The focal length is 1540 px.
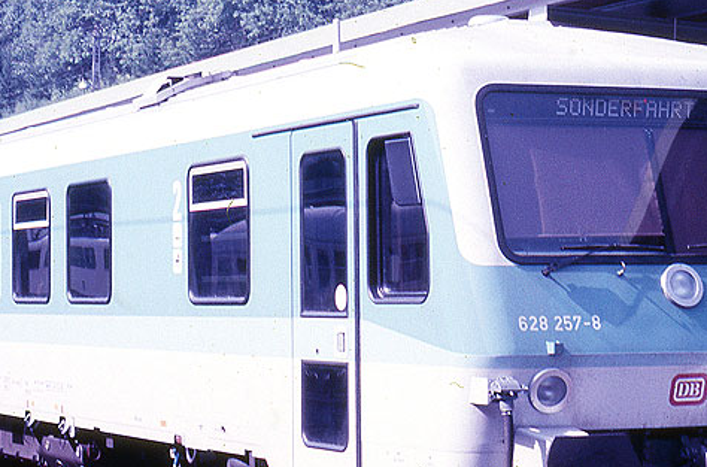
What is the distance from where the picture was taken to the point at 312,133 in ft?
29.5

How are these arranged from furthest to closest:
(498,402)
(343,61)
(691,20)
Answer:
(691,20) > (343,61) > (498,402)

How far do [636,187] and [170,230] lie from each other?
3.46 m

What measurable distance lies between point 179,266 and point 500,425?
3287 mm

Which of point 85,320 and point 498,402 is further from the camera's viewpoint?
point 85,320

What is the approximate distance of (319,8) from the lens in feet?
256

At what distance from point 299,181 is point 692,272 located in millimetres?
2312

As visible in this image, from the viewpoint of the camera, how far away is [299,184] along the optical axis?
9.13m

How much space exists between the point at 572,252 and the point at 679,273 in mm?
630

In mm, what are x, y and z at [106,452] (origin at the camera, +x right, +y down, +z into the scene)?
(-1946, 1732, 12058)

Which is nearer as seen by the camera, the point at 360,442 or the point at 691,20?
the point at 360,442

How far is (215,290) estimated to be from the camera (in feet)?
32.7

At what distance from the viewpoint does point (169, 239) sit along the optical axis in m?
10.5

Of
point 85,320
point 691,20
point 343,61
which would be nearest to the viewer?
point 343,61

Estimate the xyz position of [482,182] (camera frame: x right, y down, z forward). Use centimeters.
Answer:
(66, -26, 802)

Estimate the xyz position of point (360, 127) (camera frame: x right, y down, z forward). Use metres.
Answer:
(0.04, -0.59, 8.64)

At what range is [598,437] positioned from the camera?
7762mm

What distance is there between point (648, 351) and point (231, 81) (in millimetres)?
3778

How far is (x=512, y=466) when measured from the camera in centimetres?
780

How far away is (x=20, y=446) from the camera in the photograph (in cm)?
1334

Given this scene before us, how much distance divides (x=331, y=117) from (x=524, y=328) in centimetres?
182

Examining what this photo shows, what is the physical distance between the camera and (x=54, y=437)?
12534 mm

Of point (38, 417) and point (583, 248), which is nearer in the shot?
point (583, 248)
